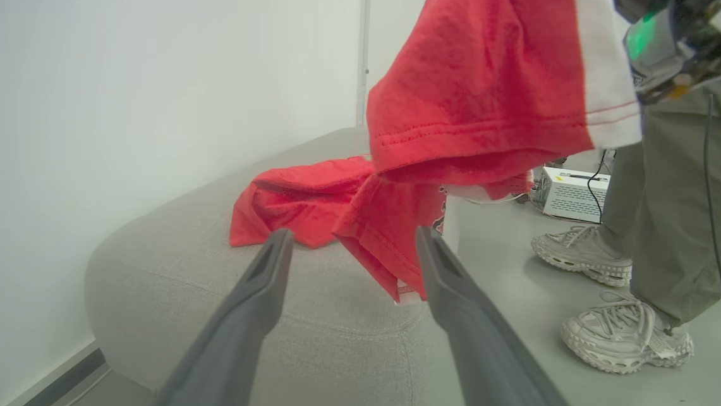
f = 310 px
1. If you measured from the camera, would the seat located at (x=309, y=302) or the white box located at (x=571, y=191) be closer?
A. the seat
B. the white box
A. the seat
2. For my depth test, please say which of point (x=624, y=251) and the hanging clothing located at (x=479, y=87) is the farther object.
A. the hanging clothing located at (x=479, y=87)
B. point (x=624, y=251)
B. point (x=624, y=251)
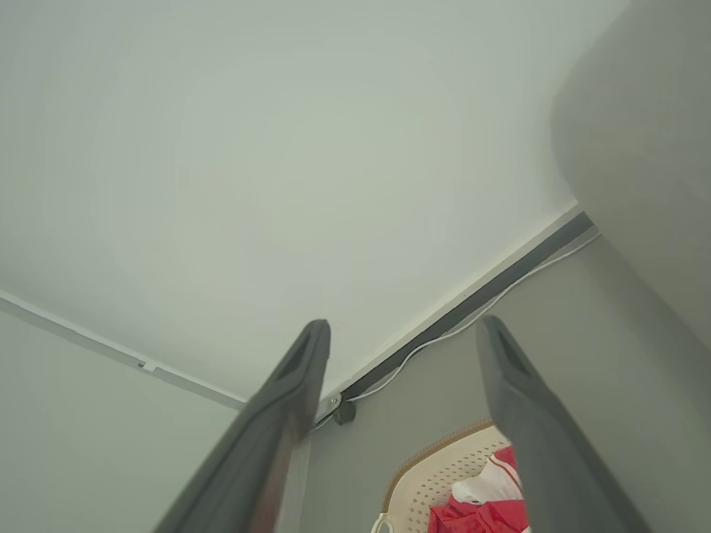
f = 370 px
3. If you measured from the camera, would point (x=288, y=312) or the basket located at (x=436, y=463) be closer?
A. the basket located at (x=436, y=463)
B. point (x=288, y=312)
A. the basket located at (x=436, y=463)
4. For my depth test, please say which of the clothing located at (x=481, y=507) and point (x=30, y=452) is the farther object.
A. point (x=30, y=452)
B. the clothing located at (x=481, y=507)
A. point (x=30, y=452)
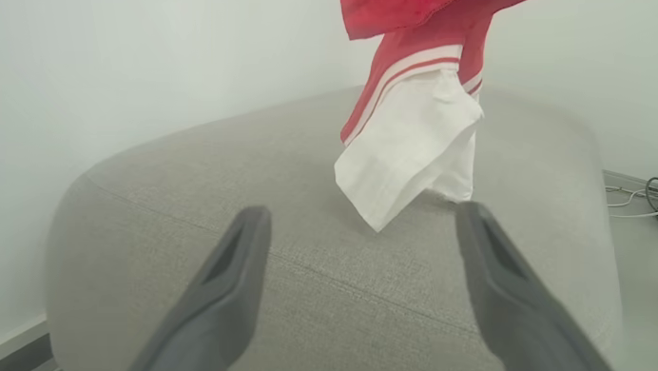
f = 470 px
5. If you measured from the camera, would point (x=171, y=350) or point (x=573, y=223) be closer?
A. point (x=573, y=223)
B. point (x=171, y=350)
B. point (x=171, y=350)
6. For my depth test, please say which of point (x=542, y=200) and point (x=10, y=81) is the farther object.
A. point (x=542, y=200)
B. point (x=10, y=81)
B. point (x=10, y=81)
